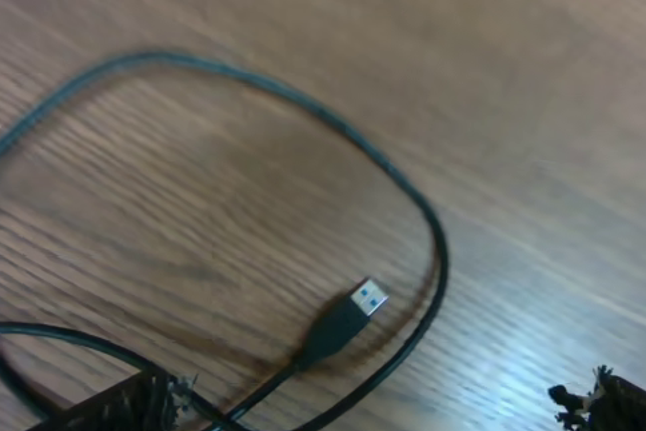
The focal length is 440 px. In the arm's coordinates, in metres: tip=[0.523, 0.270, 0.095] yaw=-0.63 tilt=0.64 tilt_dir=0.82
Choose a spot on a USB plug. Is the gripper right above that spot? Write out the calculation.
USB plug: at (346, 318)
Going straight down, the gripper lands at: (364, 356)
Gap right in the image ≈ -0.009 m
Gap up in the image ≈ 0.017 m
Image right, in the arm's axes = (cos(yaw), sin(yaw)) = (cos(-0.63), sin(-0.63)) = (0.808, -0.589)
Image up, in the arm's axes = (-sin(yaw), cos(yaw)) = (0.589, 0.808)
Move = gap right · image right + gap up · image up = -0.009 · (0.808, -0.589) + 0.017 · (0.589, 0.808) = (0.003, 0.019) m
Goal = tip + move = (0.523, 0.270) + (0.003, 0.019) = (0.526, 0.289) m
Length of the move = √(0.003² + 0.019²) = 0.019 m
Lined up (within 0.02 m)? 0.019 < 0.02, so yes
